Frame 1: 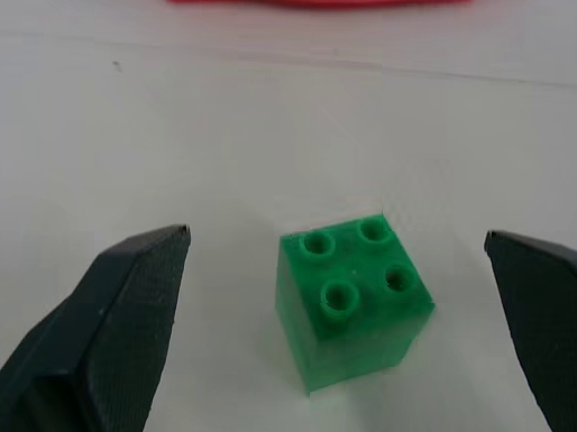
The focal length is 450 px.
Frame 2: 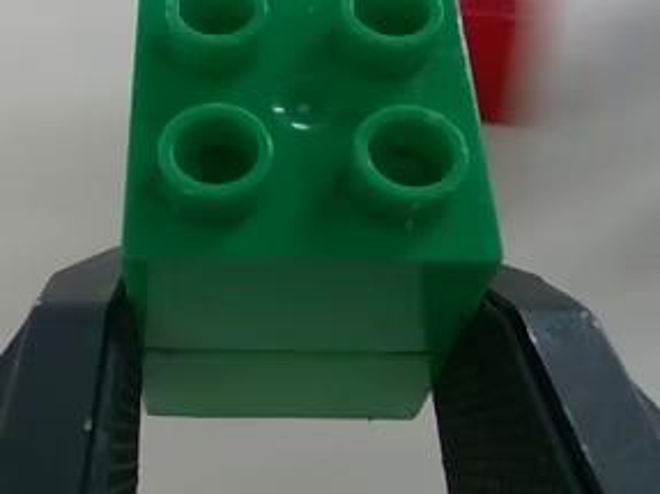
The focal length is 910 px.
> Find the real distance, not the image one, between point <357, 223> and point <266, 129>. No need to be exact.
1 cm.
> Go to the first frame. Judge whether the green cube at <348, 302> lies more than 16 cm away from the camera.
No.
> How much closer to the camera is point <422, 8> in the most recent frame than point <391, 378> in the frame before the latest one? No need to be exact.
3 cm.
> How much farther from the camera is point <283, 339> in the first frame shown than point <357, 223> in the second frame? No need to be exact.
5 cm.
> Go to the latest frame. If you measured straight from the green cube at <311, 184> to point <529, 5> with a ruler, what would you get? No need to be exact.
21 cm.
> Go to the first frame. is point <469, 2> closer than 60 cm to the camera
Yes.
